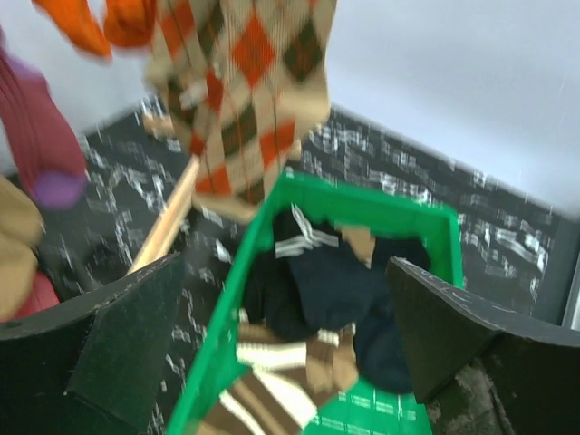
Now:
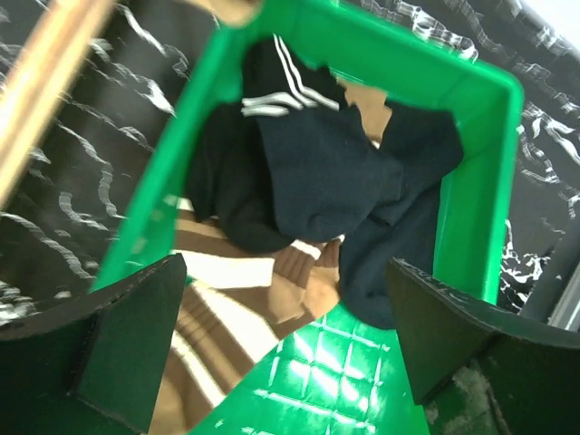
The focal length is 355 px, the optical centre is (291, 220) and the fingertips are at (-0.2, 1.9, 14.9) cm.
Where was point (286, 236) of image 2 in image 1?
[313, 327]
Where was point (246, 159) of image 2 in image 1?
[281, 281]
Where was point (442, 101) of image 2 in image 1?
[410, 228]
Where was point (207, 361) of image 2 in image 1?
[265, 426]
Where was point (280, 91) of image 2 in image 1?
[298, 235]
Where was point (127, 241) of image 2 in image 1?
[208, 347]
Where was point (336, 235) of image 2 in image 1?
[348, 322]
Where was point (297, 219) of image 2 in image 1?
[319, 314]
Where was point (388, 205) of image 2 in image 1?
[383, 302]
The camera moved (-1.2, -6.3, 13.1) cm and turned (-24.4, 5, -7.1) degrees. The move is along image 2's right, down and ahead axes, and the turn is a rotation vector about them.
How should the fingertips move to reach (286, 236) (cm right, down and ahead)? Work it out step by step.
Same point in image 1: (313, 327)
Lens distortion: small
Without the rotation = (313, 327) rotated by (24.4, -5, 7.1) degrees = (278, 173)
Shift in y = 173 − 236 = -63 px
Pixels from centre = 173 − 220 = -47 px
Depth = (focal length × move down − pixels from centre × move ahead) / shift = (355 × (-6.3) − (-47) × 13.1) / (-63) = (-2236.5 − (-615.7)) / (-63) = -1620.8 / (-63) = 25.7 cm
Right of the camera = (x − centre x) × depth / focal length = (286 − 291) × 25.7 / 355 = -0.4 cm
Down from the camera = (y − centre y) × depth / focal length = (236 − 220) × 25.7 / 355 = 1.2 cm
From the fingertips = (right, down, depth) − fingertips = (-0.4, 1.2, 25.7) − (-0.2, 1.9, 14.9) = (-0.2, -0.7, 10.8) cm
Would the fingertips close on that exact spot? no
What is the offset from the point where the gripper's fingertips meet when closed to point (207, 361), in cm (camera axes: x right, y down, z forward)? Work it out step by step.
Same point in image 1: (265, 426)
Lens distortion: small
Without the rotation = (265, 426) rotated by (24.4, -5, 7.1) degrees = (225, 251)
Shift in y = 251 − 361 = -110 px
Pixels from centre = 251 − 220 = 31 px
Depth = (focal length × move down − pixels from centre × move ahead) / shift = (355 × (-6.3) − 31 × 13.1) / (-110) = (-2236.5 − 406.1) / (-110) = -2642.6 / (-110) = 24.0 cm
Right of the camera = (x − centre x) × depth / focal length = (207 − 291) × 24.0 / 355 = -5.7 cm
Down from the camera = (y − centre y) × depth / focal length = (361 − 220) × 24.0 / 355 = 9.5 cm
From the fingertips = (right, down, depth) − fingertips = (-5.7, 9.5, 24.0) − (-0.2, 1.9, 14.9) = (-5.5, 7.6, 9.1) cm
Would the fingertips close on that exact spot? no
